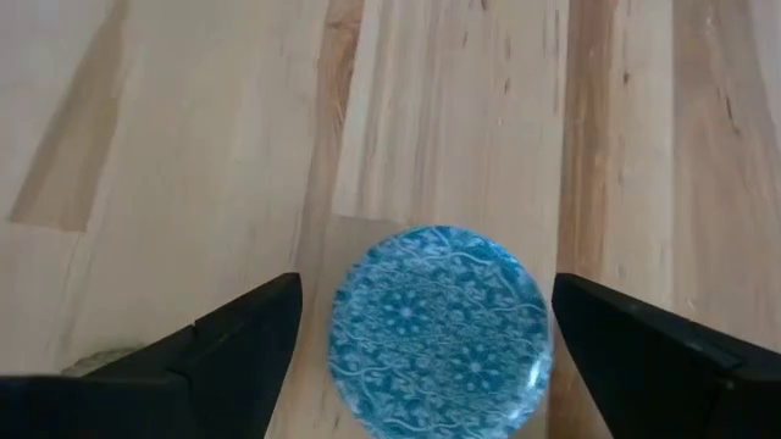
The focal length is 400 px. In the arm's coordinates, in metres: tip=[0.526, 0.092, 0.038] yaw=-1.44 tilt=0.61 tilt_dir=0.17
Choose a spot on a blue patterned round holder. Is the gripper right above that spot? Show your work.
Blue patterned round holder: at (439, 329)
Going straight down, the gripper lands at: (434, 288)
Error right in the image: about 0.001 m
Error up in the image: about -0.011 m
Image right, in the arm's axes = (cos(yaw), sin(yaw)) = (cos(-1.44), sin(-1.44)) = (0.130, -0.991)
Image up, in the arm's axes = (-sin(yaw), cos(yaw)) = (0.991, 0.130)
Move = error right * image right + error up * image up = 0.001 * (0.130, -0.991) + (-0.011) * (0.991, 0.130) = (-0.011, -0.002) m
New position = tip + move = (0.526, 0.092) + (-0.011, -0.002) = (0.515, 0.090) m
Length of the move = sqrt((-0.011)^2 + (-0.002)^2) = 0.011 m
Lined up (within 0.02 m)? 0.011 < 0.02, so yes
